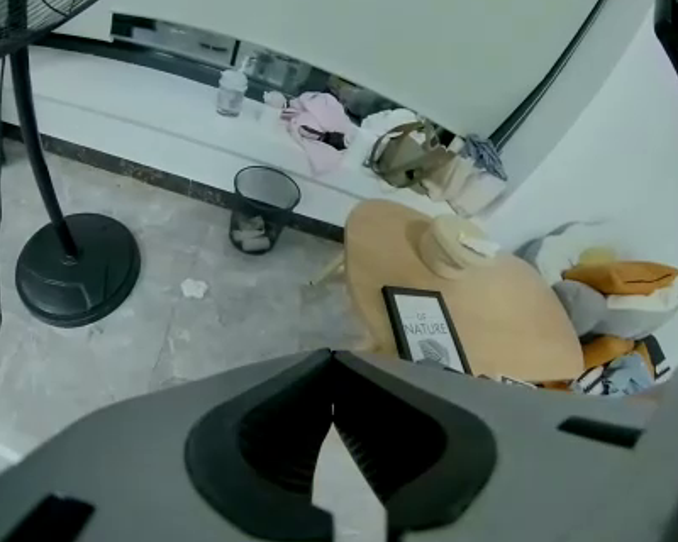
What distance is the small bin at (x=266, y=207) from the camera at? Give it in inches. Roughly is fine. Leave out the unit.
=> 33
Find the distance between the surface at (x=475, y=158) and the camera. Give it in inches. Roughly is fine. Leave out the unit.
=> 38
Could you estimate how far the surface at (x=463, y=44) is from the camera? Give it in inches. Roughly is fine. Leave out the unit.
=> 27
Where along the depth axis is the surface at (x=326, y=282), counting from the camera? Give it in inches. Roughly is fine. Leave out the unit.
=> 40
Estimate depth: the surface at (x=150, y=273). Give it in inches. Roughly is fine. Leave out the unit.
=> 27
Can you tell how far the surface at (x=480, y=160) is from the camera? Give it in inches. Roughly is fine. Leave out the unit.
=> 37
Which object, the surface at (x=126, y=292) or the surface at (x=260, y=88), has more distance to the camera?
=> surface at (x=260, y=88)
